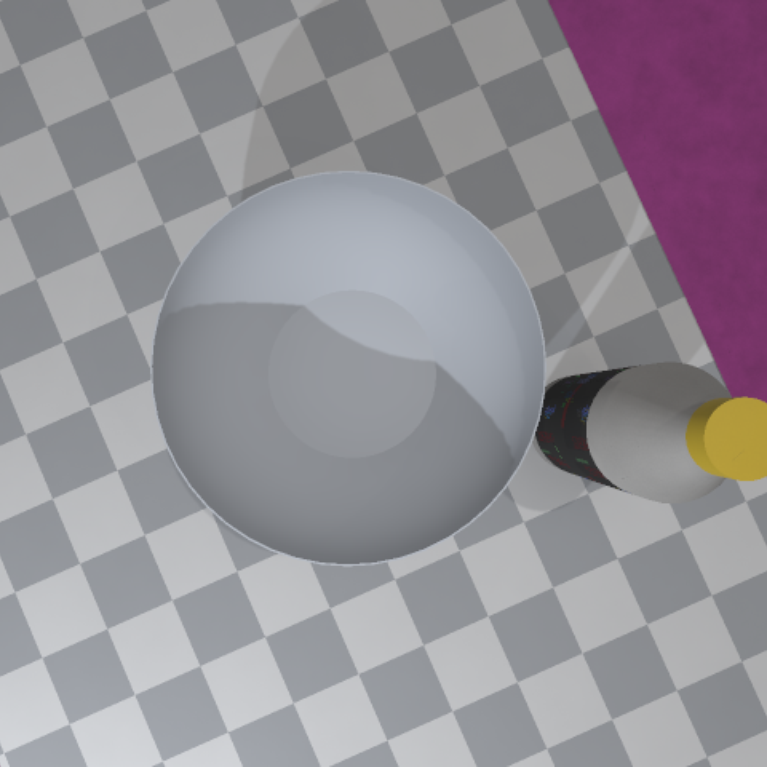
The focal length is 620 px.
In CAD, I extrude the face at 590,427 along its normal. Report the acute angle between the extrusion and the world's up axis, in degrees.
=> 90
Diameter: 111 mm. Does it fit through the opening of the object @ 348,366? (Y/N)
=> Y
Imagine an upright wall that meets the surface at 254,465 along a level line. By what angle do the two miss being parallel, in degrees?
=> 41
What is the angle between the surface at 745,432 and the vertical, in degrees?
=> 90
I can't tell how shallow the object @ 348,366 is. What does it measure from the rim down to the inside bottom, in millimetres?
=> 75
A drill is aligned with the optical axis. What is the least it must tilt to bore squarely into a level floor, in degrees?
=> 2
